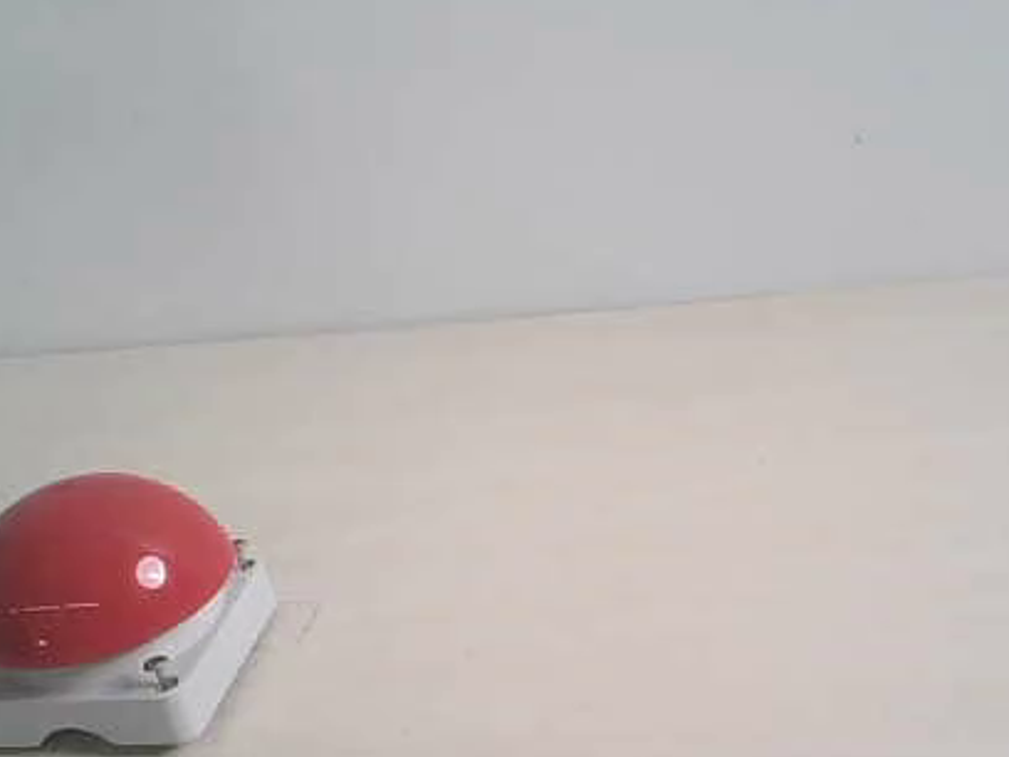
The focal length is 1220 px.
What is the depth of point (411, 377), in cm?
63.0
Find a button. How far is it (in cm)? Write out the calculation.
Pixel: (100, 587)
Edge pixels: (116, 473), (116, 745)
Apparent span = 745 - 473 = 272 px
Actual span: about 9.2 cm
Depth = focal length * actual span / apparent span = 1220 * 9.2 / 272 = 41.3 cm
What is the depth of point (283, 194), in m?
0.64
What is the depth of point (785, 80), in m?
0.59
